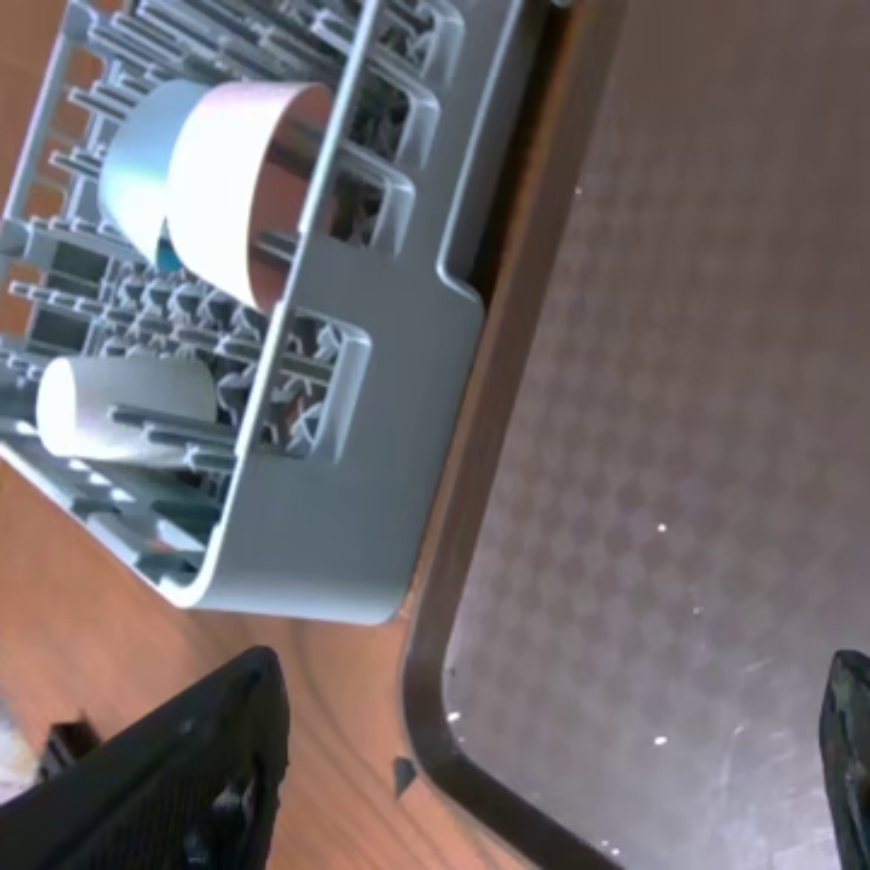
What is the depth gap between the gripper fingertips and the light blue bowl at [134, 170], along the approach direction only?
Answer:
37.4 centimetres.
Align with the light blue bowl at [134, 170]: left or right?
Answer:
left
